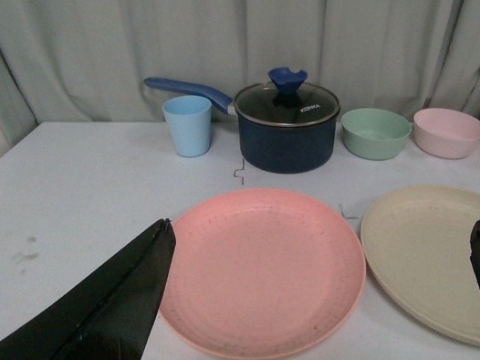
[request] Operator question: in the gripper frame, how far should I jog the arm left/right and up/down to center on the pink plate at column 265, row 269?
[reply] Left 1.1 inches, down 10.3 inches.
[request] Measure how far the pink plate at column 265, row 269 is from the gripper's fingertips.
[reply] Approximately 13.4 inches.
